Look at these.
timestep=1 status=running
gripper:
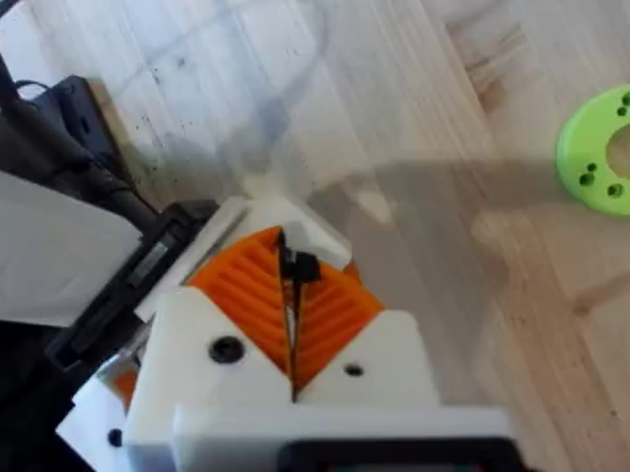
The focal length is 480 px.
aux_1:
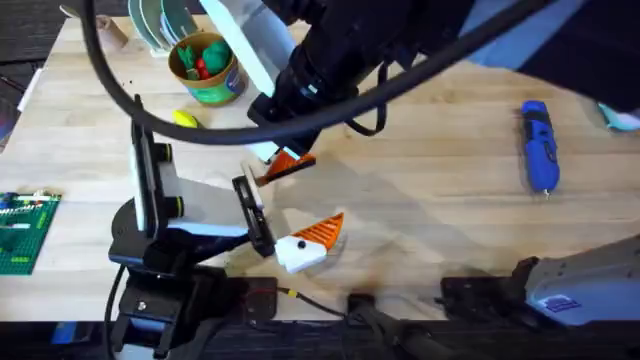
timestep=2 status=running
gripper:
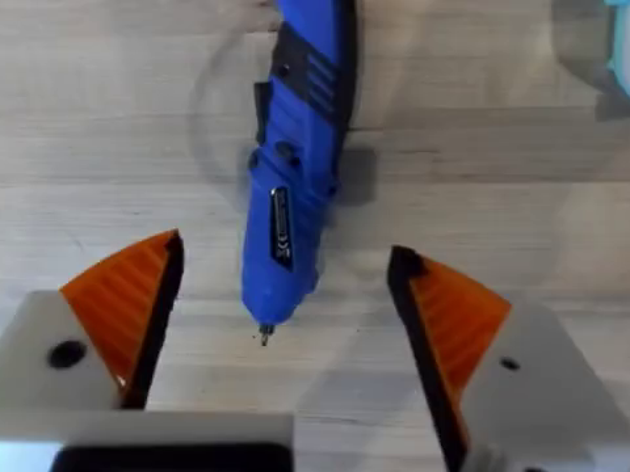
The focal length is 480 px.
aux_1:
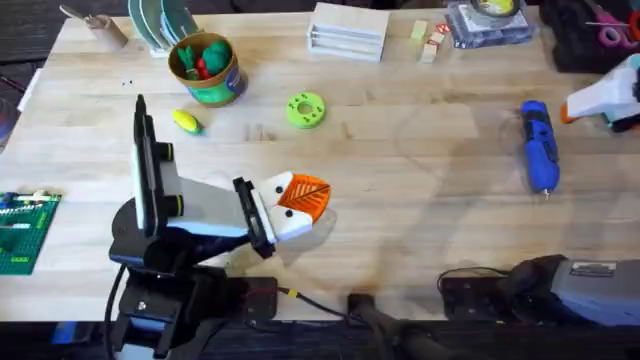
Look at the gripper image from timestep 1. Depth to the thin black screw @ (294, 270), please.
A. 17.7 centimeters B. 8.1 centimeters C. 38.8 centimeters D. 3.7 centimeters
A
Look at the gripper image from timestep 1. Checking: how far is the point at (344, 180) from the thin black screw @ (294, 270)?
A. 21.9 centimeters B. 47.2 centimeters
A
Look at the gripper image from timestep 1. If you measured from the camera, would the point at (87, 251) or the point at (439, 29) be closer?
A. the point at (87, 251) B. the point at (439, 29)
A
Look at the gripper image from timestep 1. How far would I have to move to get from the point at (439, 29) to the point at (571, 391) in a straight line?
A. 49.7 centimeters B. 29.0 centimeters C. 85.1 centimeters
B
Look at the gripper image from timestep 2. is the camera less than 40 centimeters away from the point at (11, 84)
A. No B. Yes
B
